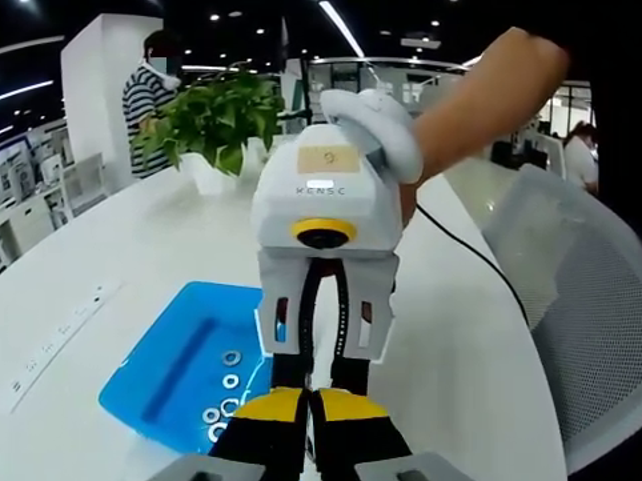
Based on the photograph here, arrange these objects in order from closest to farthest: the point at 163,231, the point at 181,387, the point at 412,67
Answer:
the point at 181,387 < the point at 163,231 < the point at 412,67

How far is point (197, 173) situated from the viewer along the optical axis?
0.674 m

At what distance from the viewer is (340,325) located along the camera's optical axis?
0.523ft

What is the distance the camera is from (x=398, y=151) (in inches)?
4.62

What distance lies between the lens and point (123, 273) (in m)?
0.388

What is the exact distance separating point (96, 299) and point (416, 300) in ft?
1.510

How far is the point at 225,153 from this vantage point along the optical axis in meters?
0.602

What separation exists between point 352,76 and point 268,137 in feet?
18.899

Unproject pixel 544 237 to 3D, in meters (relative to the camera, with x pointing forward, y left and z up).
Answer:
(0.337, -0.348, 0.012)

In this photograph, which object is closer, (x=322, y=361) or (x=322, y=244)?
(x=322, y=244)

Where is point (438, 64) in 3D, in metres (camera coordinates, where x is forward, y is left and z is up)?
(4.724, -2.506, 3.750)

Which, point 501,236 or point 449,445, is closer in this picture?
point 449,445

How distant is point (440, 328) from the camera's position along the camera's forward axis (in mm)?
273

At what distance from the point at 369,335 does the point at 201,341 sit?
0.196m

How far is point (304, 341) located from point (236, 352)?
5.03 inches

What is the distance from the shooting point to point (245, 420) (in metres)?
0.073

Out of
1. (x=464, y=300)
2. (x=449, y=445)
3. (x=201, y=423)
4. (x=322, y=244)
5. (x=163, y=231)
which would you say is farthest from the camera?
(x=163, y=231)

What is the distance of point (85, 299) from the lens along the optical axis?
0.324 meters

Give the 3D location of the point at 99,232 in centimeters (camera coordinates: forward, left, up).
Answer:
(55.9, 56.7, 3.3)

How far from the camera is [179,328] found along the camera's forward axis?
0.812ft

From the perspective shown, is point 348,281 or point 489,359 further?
point 489,359

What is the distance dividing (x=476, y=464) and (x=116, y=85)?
354.8cm

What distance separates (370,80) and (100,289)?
20.464 feet
